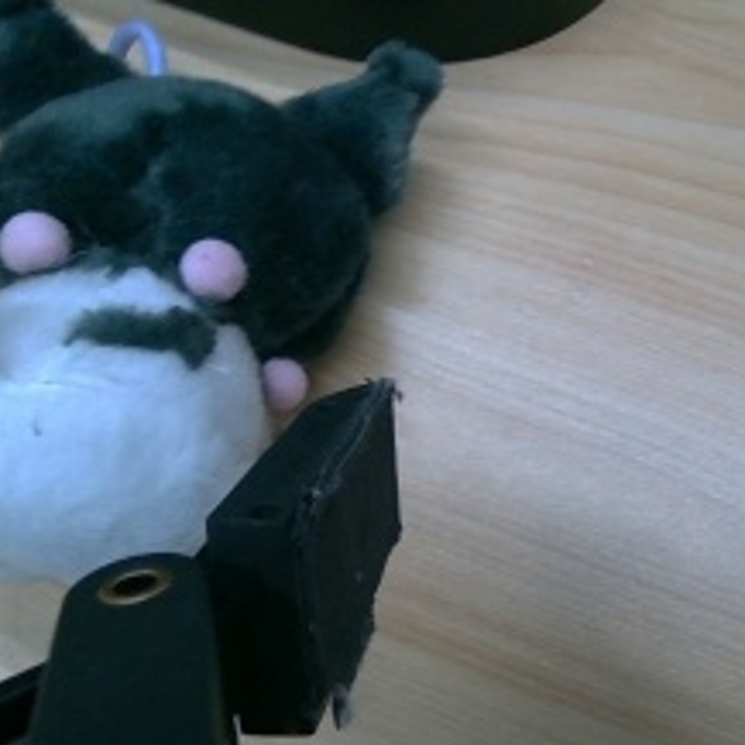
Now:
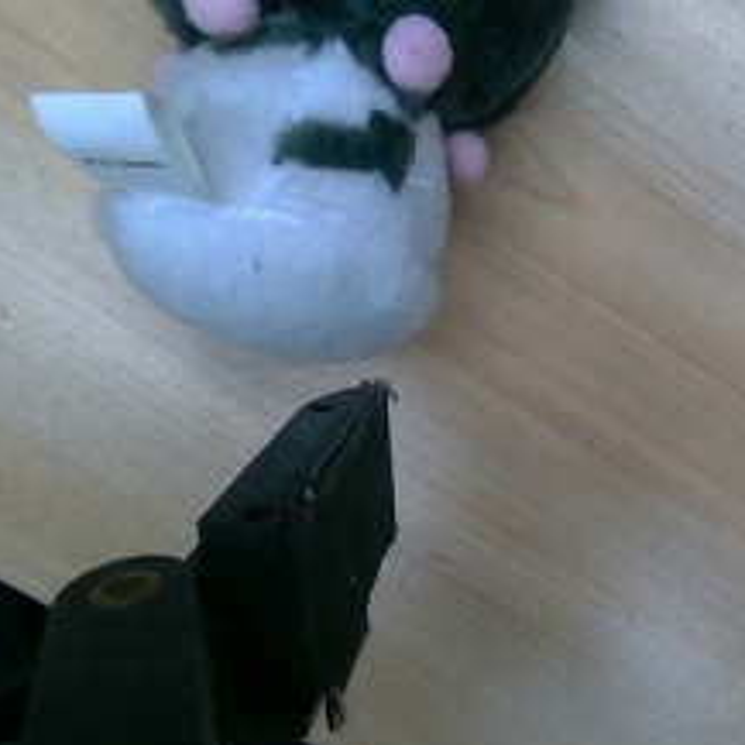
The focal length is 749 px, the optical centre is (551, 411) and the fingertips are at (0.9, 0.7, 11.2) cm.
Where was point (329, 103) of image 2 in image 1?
[124, 296]
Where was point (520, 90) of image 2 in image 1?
[327, 321]
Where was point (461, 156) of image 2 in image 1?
[275, 375]
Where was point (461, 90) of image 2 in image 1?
[264, 309]
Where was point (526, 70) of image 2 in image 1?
[327, 297]
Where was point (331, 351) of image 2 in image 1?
[127, 541]
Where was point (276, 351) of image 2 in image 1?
[62, 543]
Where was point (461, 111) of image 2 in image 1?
[269, 332]
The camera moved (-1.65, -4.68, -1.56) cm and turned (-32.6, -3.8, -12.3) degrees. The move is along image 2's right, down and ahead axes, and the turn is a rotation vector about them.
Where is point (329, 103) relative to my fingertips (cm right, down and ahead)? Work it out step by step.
Match in image 1: (124, 296)
Lens distortion: small
Without the rotation = (124, 296) rotated by (32.6, 3.8, 12.3) degrees = (150, -357)
Shift in y = -357 - 103 = -460 px
Pixels from centre = -357 - 411 = -768 px
Depth = (focal length * move down - pixels from centre * move ahead) / shift = (749 * (-4.68) - (-768) * (-1.56)) / (-460) = (-3505.32 - 1198.08) / (-460) = -4703.4 / (-460) = 10.2 cm
Right of the camera = (x - centre x) * depth / focal length = (329 - 551) * 10.2 / 749 = -3.0 cm
Down from the camera = (y - centre y) * depth / focal length = (103 - 411) * 10.2 / 749 = -4.2 cm
Offset = (right, down, depth) - fingertips = (-3.0, -4.2, 10.2) - (0.9, 0.7, 11.2) = (-3.9, -4.9, -1.0) cm
Between the fingers? no
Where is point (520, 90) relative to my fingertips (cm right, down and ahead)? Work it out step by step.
Match in image 1: (327, 321)
Lens distortion: small
Without the rotation = (327, 321) rotated by (32.6, 3.8, 12.3) degrees = (408, -256)
Shift in y = -256 - 90 = -346 px
Pixels from centre = -256 - 411 = -667 px
Depth = (focal length * move down - pixels from centre * move ahead) / shift = (749 * (-4.68) - (-667) * (-1.56)) / (-346) = (-3505.32 - 1040.52) / (-346) = -4545.84 / (-346) = 13.1 cm
Right of the camera = (x - centre x) * depth / focal length = (520 - 551) * 13.1 / 749 = -0.5 cm
Down from the camera = (y - centre y) * depth / focal length = (90 - 411) * 13.1 / 749 = -5.6 cm
Offset = (right, down, depth) - fingertips = (-0.5, -5.6, 13.1) - (0.9, 0.7, 11.2) = (-1.4, -6.3, 1.9) cm
Between the fingers? no
